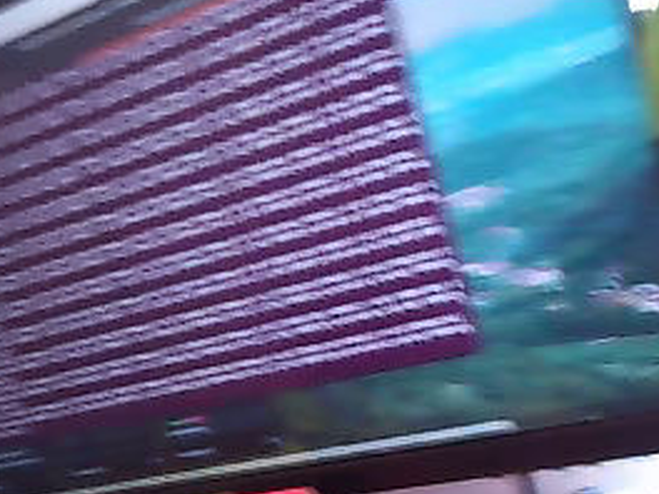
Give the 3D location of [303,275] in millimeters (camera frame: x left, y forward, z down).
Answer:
(13, 545, 14)

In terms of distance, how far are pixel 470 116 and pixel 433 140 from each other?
2.1 cm

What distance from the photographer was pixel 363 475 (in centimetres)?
54.3

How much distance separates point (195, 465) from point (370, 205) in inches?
6.95

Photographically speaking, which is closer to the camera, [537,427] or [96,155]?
[537,427]

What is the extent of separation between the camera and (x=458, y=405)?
1.682 ft

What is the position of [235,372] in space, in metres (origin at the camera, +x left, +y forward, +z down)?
(0.047, 0.573, 0.064)

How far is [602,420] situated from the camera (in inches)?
18.87

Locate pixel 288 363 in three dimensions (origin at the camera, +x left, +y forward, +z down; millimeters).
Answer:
(20, 556, 57)

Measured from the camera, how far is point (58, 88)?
604 mm

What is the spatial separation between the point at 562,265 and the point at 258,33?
0.590ft

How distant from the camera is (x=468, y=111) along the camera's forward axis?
49.3 cm

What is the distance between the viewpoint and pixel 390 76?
1.669 feet

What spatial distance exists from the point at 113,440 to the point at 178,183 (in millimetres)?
151

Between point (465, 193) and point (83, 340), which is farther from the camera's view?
point (83, 340)

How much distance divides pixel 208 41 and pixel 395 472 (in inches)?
8.86

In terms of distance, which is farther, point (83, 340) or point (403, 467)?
point (83, 340)

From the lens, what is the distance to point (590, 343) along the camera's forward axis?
0.478 metres

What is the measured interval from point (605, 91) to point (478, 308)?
0.354 feet

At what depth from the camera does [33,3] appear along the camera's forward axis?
60.4 centimetres

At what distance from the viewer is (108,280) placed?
23.86 inches
